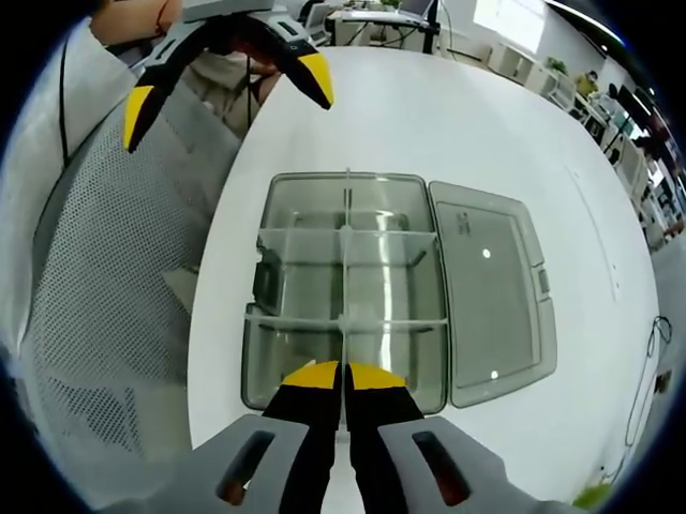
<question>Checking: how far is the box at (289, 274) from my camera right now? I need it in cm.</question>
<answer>17.7 cm</answer>
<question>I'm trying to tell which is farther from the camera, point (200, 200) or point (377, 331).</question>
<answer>point (200, 200)</answer>
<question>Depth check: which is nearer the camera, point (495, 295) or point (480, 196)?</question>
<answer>point (495, 295)</answer>
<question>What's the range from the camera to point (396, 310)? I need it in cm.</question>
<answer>16.5 cm</answer>
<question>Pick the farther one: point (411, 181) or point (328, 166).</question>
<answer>point (328, 166)</answer>
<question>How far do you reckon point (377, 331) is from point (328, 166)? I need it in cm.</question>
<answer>16.9 cm</answer>
